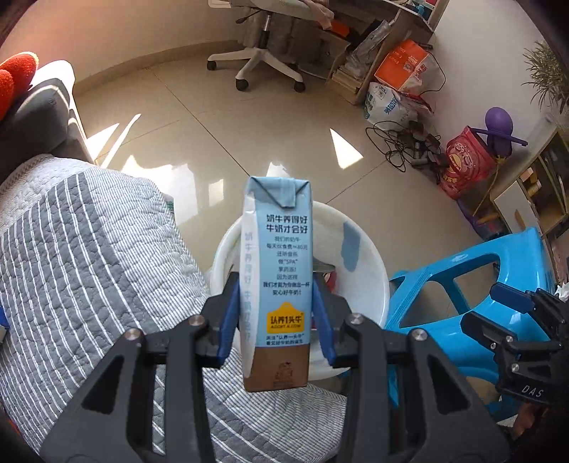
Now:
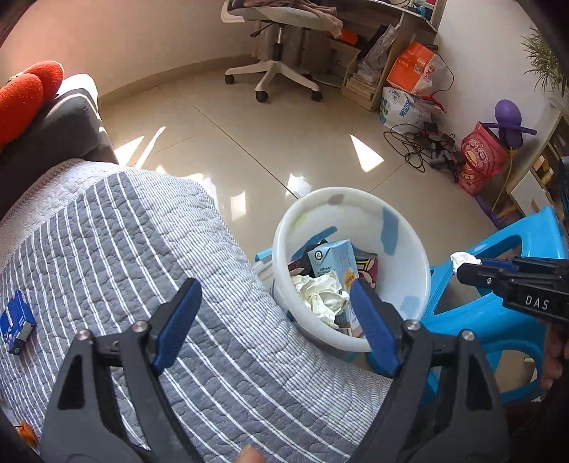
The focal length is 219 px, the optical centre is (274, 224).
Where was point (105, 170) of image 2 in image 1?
[67, 169]
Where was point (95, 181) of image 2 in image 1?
[57, 181]
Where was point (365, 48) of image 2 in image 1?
[355, 42]
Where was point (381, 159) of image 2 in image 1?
[360, 156]
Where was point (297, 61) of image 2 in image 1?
[284, 49]
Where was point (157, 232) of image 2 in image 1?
[107, 241]
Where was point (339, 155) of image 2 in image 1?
[316, 150]
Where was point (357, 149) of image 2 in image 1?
[335, 144]
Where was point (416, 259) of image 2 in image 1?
[376, 280]
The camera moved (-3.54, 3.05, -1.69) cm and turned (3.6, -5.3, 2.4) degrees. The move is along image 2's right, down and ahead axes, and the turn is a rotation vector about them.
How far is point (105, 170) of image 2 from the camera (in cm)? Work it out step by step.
In image 1: (67, 169)
Lens distortion: too large to triangulate
Depth ~ 27.7 cm
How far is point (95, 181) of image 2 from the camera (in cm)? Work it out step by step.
In image 1: (57, 181)
Lens distortion: too large to triangulate
Depth ~ 25.6 cm
